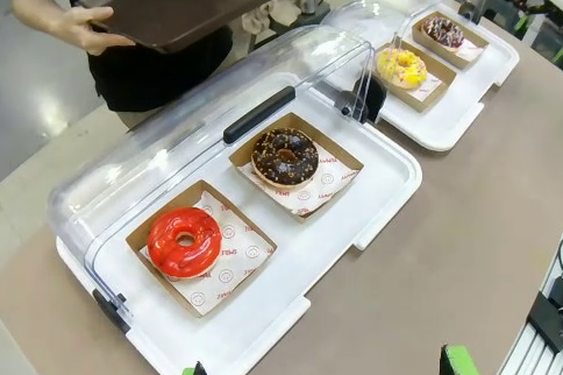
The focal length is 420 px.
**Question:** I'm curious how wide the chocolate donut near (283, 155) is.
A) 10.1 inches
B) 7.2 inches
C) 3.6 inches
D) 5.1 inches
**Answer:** C)

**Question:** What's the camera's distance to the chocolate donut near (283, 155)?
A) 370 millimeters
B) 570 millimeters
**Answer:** B)

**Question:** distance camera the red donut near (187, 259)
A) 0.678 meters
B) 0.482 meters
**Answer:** B)

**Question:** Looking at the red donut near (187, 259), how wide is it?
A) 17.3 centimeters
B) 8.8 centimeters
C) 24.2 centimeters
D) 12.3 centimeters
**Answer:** B)

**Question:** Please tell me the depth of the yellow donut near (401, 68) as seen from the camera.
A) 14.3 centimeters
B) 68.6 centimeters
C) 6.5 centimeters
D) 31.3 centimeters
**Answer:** B)

